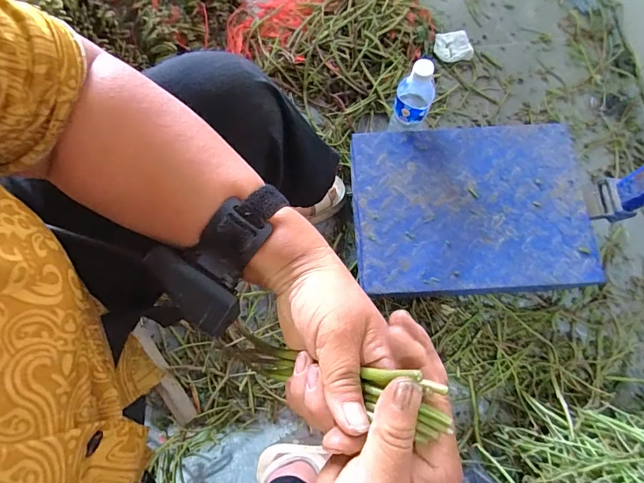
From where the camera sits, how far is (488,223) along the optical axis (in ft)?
2.193

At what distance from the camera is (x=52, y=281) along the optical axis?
18.4 cm

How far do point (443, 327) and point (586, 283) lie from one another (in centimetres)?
24.7

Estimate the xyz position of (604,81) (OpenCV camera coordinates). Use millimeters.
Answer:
(634, -359, 860)

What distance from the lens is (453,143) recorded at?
710 millimetres

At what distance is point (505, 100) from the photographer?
852mm

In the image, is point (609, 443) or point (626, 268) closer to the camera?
point (609, 443)

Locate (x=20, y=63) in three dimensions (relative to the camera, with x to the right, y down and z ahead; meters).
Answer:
(-0.155, -0.092, 0.198)

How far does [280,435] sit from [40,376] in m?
0.576

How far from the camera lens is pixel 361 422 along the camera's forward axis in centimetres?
19.6

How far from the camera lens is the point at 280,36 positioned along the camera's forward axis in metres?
0.852

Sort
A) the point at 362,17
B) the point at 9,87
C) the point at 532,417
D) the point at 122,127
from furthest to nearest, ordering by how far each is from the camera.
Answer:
1. the point at 362,17
2. the point at 532,417
3. the point at 122,127
4. the point at 9,87

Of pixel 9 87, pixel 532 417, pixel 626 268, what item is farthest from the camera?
pixel 626 268

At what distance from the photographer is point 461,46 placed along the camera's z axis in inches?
34.24

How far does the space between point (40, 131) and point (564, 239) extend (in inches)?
28.93

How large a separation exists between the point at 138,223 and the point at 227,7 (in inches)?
30.56

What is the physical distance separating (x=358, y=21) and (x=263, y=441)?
0.867 m

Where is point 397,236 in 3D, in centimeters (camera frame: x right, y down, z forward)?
(12.9, -0.8, 65.7)

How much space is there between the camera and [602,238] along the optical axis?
770 millimetres

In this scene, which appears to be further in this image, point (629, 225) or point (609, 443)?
point (629, 225)

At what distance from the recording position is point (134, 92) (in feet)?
0.777

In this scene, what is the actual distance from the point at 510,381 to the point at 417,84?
550mm

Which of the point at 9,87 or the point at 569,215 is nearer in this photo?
the point at 9,87
